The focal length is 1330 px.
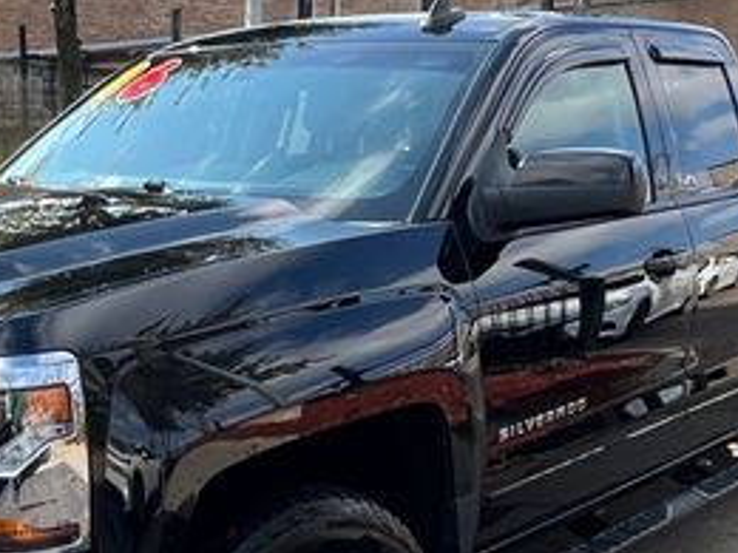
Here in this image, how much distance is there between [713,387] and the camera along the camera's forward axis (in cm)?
490

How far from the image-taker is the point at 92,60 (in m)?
19.5

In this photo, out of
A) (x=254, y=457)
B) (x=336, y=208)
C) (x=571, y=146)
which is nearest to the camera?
(x=254, y=457)

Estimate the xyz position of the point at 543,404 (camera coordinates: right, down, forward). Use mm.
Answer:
(500, 370, 3857)

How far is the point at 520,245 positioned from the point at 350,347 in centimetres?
81

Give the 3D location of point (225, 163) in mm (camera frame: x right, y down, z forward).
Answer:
(-429, -334, 3999)

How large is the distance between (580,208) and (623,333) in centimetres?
75

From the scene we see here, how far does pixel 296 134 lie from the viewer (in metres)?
4.00

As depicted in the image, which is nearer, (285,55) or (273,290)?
(273,290)

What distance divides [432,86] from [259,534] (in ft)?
5.08

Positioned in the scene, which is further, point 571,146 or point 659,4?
point 659,4

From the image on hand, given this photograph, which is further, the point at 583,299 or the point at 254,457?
the point at 583,299

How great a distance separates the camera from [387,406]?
10.5 feet

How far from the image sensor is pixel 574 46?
4297mm

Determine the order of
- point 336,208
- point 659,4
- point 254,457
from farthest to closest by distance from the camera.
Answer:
1. point 659,4
2. point 336,208
3. point 254,457

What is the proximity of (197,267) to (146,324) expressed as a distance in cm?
26

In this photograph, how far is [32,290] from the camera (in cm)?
267

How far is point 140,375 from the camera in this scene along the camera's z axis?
2.63m

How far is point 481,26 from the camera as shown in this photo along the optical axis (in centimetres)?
418

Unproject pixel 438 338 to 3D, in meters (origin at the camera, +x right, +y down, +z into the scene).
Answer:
(0.17, 0.16, 3.34)

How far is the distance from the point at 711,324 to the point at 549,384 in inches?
44.3

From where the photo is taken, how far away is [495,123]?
12.4 ft

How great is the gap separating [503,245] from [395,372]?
631 millimetres
